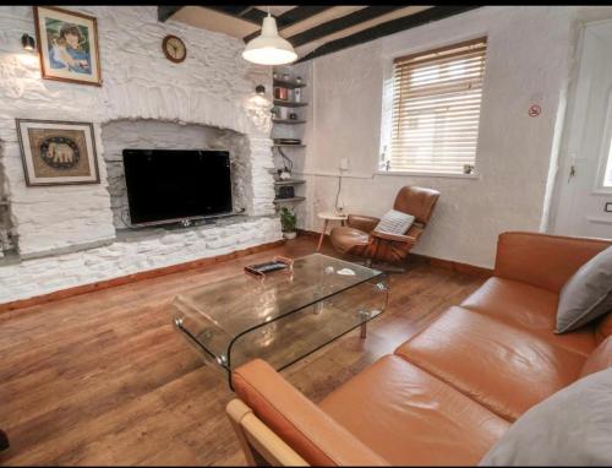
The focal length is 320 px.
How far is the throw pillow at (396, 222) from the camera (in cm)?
308.5
